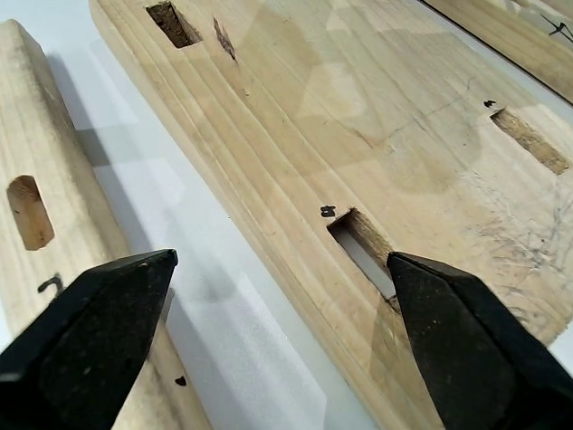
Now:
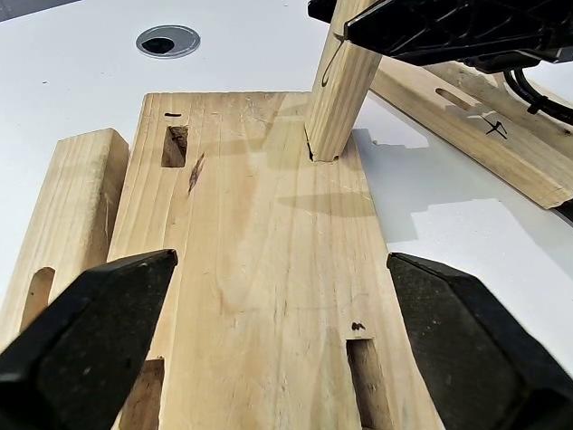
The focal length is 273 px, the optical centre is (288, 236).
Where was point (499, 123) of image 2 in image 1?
[563, 24]
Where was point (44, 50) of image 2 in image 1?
out of view
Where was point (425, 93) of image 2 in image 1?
out of view
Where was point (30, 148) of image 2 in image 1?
out of view
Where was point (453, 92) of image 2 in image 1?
out of view
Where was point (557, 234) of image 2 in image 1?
out of view
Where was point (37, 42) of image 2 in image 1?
out of view
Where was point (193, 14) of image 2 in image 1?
out of view
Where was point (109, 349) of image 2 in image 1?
on the gripper
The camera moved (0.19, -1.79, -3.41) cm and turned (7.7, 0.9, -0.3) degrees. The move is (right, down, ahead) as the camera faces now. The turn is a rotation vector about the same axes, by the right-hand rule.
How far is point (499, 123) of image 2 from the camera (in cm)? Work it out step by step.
Same point in image 1: (563, 24)
Lens distortion: too large to triangulate
Depth by eye ≈ 20.8 cm
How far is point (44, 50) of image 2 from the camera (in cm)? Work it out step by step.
Same point in image 1: out of view, so can't triangulate
Depth by eye ≈ 25.7 cm
